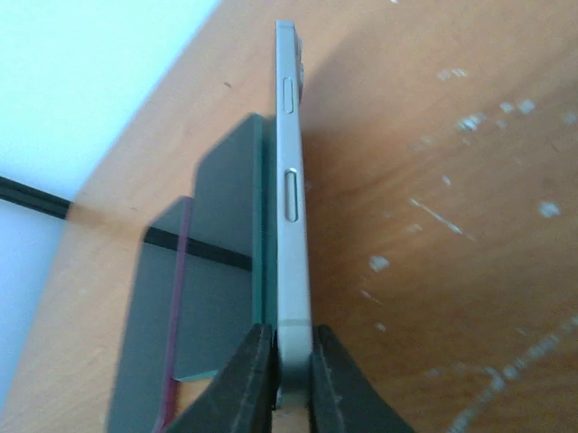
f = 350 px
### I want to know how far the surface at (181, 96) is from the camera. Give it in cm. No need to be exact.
35 cm, roughly.

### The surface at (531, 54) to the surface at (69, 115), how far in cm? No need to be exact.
That's roughly 61 cm.

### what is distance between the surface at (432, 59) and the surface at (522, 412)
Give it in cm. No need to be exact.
approx 12 cm

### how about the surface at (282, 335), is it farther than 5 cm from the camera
yes

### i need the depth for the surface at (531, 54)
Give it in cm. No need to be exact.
The depth is 11 cm.

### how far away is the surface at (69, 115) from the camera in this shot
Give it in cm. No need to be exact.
About 54 cm.

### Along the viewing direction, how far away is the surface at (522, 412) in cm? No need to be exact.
I'd estimate 8 cm.

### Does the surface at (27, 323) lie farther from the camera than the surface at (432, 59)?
yes

